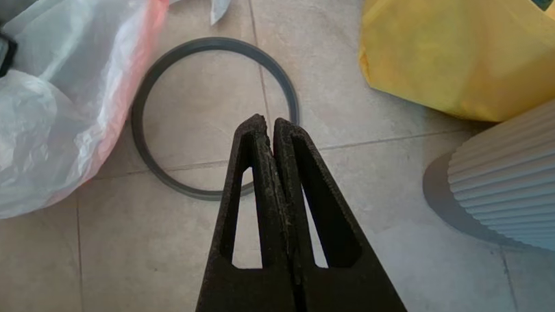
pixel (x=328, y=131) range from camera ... 68.6 centimetres
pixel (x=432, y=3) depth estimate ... 54.5 centimetres
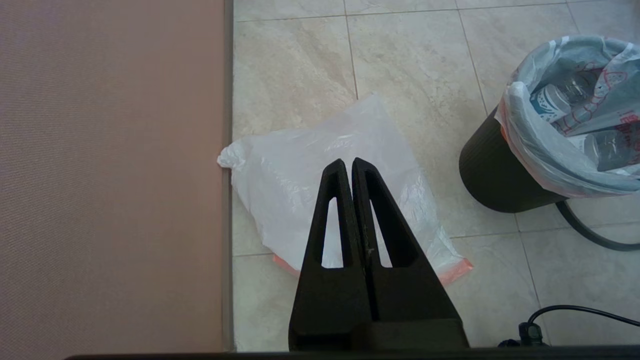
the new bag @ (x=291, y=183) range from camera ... 55.1 centimetres
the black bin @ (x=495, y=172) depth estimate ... 58.2 centimetres
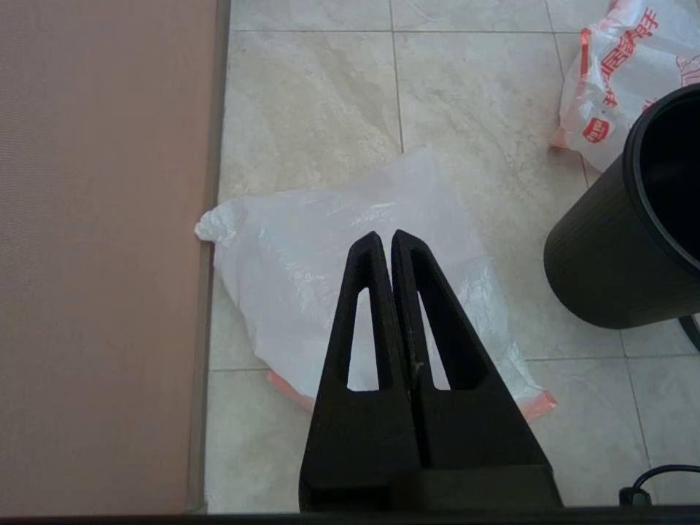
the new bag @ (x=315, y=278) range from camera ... 54.9 centimetres
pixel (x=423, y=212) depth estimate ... 65.1 centimetres
